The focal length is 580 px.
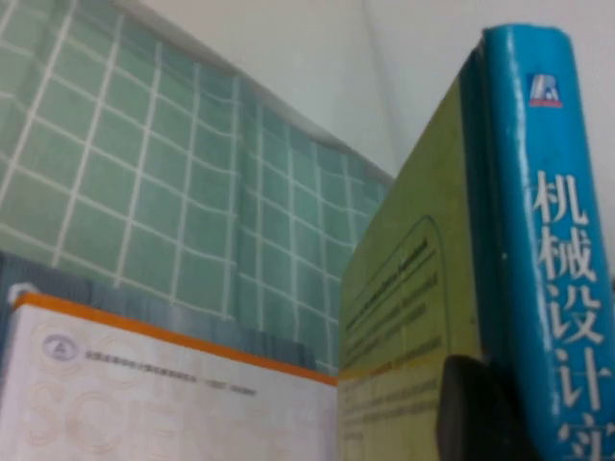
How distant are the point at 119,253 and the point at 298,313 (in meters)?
0.17

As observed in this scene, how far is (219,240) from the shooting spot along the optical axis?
0.47 m

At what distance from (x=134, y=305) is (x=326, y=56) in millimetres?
501

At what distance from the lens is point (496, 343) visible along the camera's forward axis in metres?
0.10

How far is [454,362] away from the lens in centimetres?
10.9

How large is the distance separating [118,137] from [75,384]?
10.20 inches

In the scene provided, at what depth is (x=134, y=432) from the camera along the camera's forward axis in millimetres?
253

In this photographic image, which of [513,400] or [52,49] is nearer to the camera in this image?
[513,400]

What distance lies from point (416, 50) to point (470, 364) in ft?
2.31

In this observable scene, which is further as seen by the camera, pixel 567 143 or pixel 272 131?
pixel 272 131

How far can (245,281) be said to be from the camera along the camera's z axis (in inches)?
18.53

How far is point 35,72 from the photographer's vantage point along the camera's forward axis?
1.380 feet

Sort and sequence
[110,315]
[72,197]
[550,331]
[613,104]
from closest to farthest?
[550,331]
[110,315]
[72,197]
[613,104]

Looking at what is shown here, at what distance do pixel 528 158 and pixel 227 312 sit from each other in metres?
0.35

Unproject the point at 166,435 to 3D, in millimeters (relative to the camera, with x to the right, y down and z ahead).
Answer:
(-60, 89, 263)

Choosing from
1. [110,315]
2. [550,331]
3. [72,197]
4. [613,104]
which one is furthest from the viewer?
[613,104]

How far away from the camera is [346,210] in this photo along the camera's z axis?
24.96 inches

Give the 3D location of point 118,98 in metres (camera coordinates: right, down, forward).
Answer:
(-0.148, -0.114, 0.477)

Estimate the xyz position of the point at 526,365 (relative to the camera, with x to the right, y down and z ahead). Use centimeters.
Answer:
(3.7, 2.1, 9.6)

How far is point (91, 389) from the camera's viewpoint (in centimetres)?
25.0

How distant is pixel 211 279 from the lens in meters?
0.45

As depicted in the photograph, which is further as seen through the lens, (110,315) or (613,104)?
(613,104)
